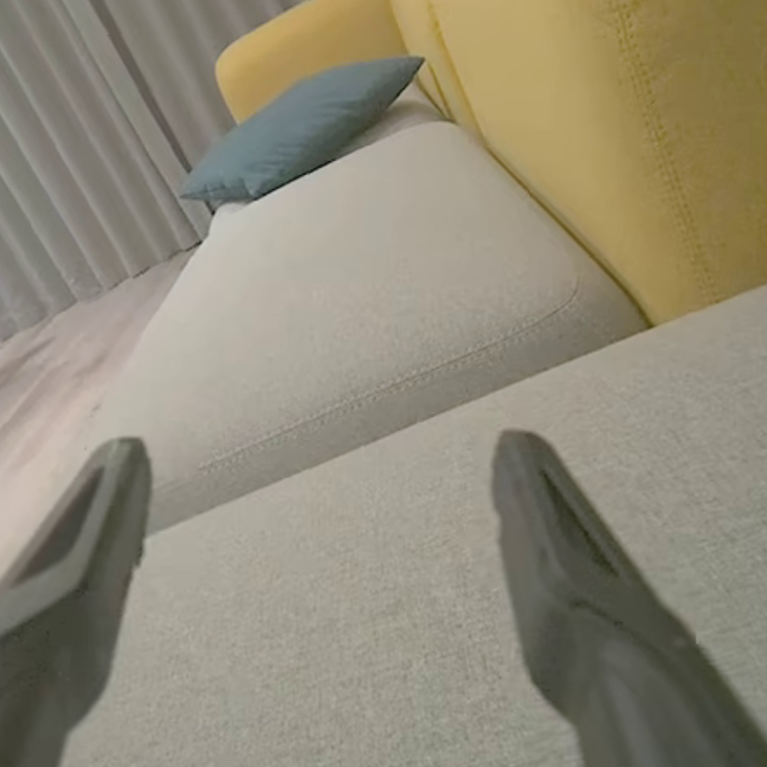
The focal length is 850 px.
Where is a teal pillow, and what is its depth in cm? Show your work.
Pixel: (343, 97)
Edge pixels: (203, 202), (400, 57)
Size in pixels = sqrt((400 - 203)^2 + (202 - 57)^2) = 245 px
True size: about 51.4 cm
Distance = focal length * true size / size in pixels = 850 * 51.4 / 245 = 178.3 cm
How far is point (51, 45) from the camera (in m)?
3.63
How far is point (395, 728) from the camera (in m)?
0.29
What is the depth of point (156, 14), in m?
3.58
